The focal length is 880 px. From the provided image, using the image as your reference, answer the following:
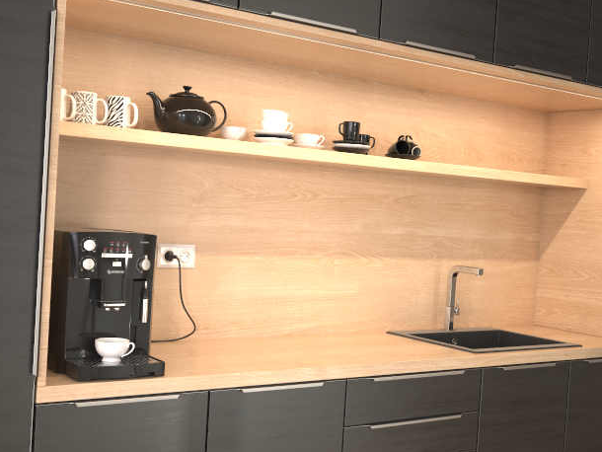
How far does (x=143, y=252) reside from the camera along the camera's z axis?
2.51m

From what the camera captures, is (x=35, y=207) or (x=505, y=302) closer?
(x=35, y=207)

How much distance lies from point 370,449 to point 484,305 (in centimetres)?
133

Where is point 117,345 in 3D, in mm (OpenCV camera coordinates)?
(-501, 329, 2411)

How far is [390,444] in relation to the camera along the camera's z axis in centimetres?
292

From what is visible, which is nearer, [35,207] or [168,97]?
[35,207]

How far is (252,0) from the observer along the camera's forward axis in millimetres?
2533

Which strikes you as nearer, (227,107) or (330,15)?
(330,15)

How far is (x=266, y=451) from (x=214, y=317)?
0.69 meters

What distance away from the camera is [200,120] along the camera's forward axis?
9.36ft

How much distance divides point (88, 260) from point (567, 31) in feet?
6.66

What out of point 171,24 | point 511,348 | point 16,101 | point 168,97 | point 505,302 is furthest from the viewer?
point 505,302

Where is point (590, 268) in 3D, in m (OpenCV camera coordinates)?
(1.32, 0.20, 3.94)

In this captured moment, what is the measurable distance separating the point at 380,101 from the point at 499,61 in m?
0.61

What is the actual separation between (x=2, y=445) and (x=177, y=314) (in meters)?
0.99

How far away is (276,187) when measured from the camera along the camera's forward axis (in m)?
3.32

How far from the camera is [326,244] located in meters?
3.46

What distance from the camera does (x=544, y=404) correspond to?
11.0ft

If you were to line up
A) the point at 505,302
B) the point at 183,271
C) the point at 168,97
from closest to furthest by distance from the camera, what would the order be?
the point at 168,97 → the point at 183,271 → the point at 505,302

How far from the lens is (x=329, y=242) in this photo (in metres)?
3.47

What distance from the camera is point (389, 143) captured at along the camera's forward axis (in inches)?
143

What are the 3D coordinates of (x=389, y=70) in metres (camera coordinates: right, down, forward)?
(0.33, -0.58, 3.26)

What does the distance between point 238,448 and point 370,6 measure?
143cm
